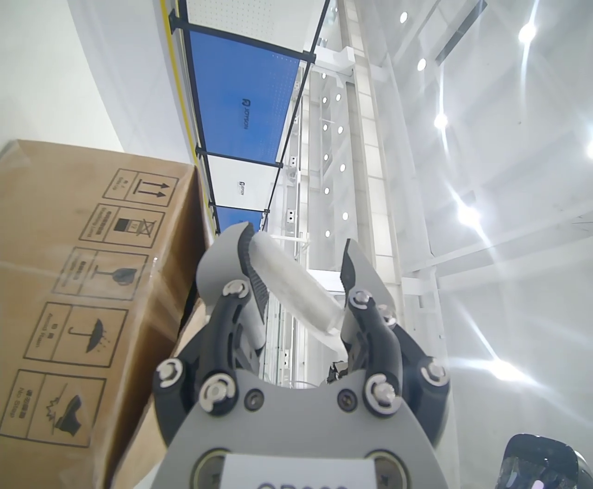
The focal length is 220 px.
Between the point at [316, 242] and the point at [186, 174], which is nearer the lens? Tell me briefly.
Answer:
Going with the point at [186, 174].
What's the z-distance of the point at [83, 470] from the camera in m? Tell me briefly.
Answer:
Roughly 0.09 m from the viewpoint.
Estimate depth: the point at [309, 201]. (in m) Tell me briefly.
Answer:
Somewhere near 9.83 m.
Distance, the point at [214, 38] to the point at [316, 242] in m? Tell me briefly.
Answer:
Somewhere around 8.14 m.
Distance from camera: which is greater, the point at [214, 38] or the point at [207, 163]? Answer in a sentence.
Answer:
It's the point at [207, 163].
The point at [171, 54]: more than 3 m from the lens or not?
Answer:
No.
What's the spatial distance between the point at [171, 54] and the point at [186, 174] in m? Tell me briefly.
Answer:
Estimated: 2.31 m.
